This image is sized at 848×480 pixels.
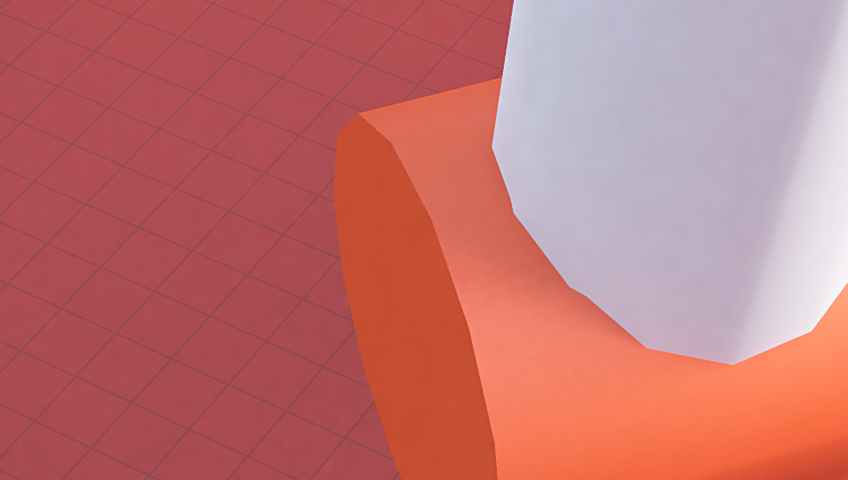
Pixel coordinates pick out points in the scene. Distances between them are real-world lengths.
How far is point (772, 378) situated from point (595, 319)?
0.116 ft

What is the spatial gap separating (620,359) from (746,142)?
6.3cm

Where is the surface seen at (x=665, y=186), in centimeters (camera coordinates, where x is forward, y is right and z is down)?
(43.6, 3.8, -0.8)

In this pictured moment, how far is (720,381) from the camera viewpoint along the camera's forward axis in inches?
18.83

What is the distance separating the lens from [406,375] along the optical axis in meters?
0.519

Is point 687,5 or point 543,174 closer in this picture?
point 687,5

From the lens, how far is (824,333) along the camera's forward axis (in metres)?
0.482

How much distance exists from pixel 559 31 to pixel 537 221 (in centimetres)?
5.0

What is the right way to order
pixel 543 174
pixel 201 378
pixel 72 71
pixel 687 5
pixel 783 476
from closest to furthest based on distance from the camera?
pixel 687 5, pixel 543 174, pixel 783 476, pixel 201 378, pixel 72 71

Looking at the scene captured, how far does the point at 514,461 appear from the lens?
0.471 m

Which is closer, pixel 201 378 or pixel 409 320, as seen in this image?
pixel 409 320

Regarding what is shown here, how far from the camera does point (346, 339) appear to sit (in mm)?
781

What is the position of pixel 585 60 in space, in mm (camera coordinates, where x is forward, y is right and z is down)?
(425, 25, -28)

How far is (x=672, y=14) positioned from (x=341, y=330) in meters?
0.390

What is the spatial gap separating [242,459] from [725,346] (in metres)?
0.297

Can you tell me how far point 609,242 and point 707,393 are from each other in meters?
0.040

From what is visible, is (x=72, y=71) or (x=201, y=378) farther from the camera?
(x=72, y=71)

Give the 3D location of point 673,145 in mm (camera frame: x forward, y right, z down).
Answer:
(427, 39, -15)

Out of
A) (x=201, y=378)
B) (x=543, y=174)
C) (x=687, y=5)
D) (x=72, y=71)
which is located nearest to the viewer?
(x=687, y=5)

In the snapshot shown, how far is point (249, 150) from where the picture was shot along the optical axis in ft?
2.746

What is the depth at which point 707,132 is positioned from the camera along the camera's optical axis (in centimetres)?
42.1

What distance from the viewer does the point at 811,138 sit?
0.423m

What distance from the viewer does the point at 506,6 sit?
884mm
